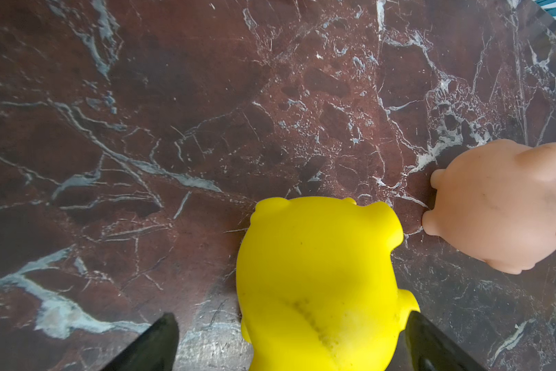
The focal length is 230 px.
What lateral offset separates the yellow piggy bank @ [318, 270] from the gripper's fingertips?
right by 1.4 centimeters
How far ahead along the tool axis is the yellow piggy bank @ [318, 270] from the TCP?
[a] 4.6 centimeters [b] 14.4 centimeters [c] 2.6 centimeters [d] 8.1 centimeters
c
